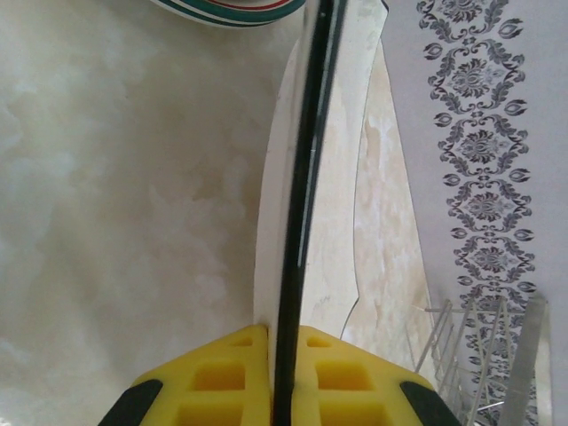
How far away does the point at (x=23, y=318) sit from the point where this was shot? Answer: 12.2 centimetres
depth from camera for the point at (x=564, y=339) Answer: 34.5 centimetres
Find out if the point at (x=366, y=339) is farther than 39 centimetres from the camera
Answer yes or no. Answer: No
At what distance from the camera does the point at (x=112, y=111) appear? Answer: 14.3 centimetres
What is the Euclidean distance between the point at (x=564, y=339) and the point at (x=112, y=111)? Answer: 44.1 centimetres
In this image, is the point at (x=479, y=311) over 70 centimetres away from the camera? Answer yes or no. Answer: No
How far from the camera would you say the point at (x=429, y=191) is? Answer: 35.5 centimetres
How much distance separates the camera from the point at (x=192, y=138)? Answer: 17.1 centimetres
